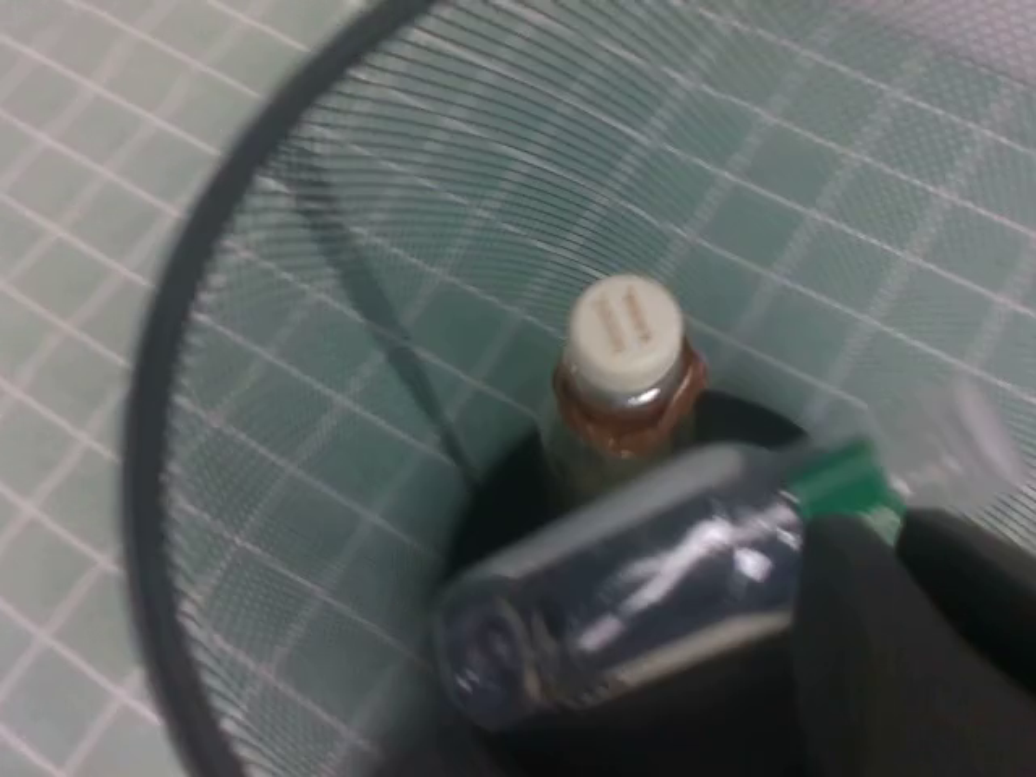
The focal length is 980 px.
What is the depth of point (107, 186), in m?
0.539
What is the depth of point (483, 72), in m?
0.535
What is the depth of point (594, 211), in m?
0.496
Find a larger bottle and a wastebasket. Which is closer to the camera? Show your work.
Larger bottle: at (670, 573), depth ≈ 31.5 cm
Wastebasket: at (815, 165), depth ≈ 48.9 cm
Depths: 31.5 < 48.9
Closer: larger bottle
